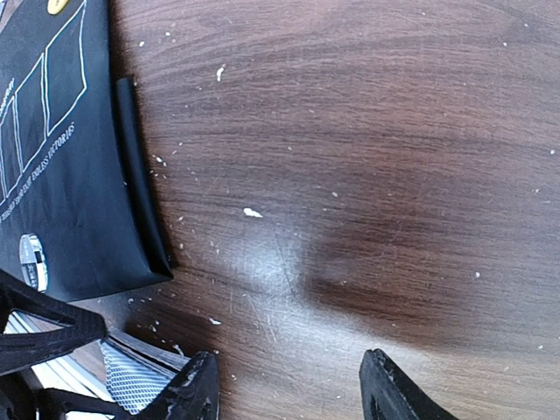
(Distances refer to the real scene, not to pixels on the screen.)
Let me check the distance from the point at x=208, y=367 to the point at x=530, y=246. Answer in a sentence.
The actual distance between the point at x=208, y=367 and the point at x=530, y=246 is close to 133 millimetres.
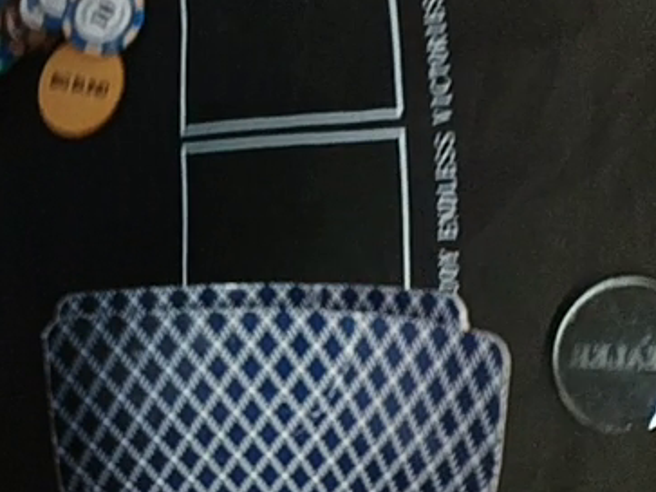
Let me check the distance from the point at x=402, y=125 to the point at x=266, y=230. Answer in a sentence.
The actual distance between the point at x=402, y=125 and the point at x=266, y=230 is close to 70 millimetres.
